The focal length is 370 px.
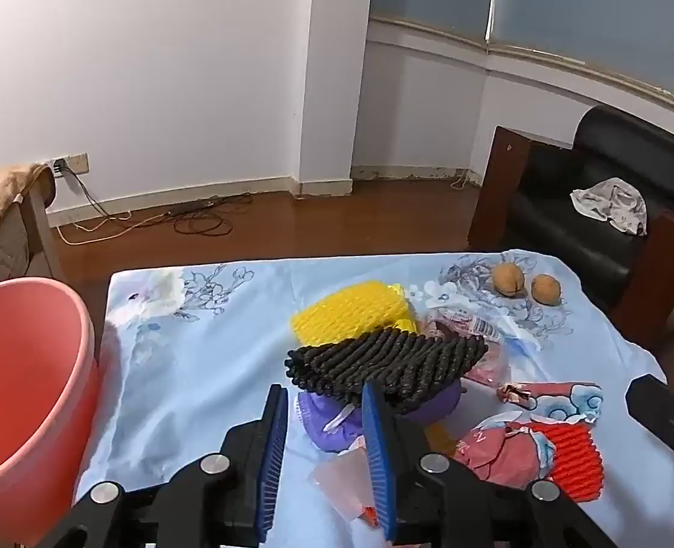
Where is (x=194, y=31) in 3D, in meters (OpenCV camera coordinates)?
(-0.593, -1.049, 1.250)

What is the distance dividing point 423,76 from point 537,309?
1.98 m

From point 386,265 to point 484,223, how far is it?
120.6 cm

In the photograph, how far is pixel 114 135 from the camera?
1.34 meters

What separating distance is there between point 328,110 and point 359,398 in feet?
5.47

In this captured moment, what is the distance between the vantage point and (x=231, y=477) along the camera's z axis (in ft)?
0.23

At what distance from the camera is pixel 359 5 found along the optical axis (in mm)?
1355

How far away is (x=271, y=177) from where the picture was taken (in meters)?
1.80

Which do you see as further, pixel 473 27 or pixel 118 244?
pixel 473 27

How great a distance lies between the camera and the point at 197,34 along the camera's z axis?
1.26 metres

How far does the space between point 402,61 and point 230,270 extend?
1950mm

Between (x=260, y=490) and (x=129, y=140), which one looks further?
(x=129, y=140)

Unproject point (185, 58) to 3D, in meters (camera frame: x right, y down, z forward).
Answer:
(-0.639, -0.940, 1.305)

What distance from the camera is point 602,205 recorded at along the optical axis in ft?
3.71

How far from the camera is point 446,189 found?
2.24 metres

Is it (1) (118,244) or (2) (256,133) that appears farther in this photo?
(2) (256,133)

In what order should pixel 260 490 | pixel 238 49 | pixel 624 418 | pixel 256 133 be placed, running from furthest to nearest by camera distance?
pixel 256 133 → pixel 238 49 → pixel 624 418 → pixel 260 490

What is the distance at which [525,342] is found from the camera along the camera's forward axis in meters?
0.32

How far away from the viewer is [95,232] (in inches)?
54.05

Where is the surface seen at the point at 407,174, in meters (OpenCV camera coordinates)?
(0.442, -0.630, 2.256)

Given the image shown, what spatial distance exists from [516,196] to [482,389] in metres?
1.18

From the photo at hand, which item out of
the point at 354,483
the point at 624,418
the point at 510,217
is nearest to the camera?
the point at 354,483

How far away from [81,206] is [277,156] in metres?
0.98
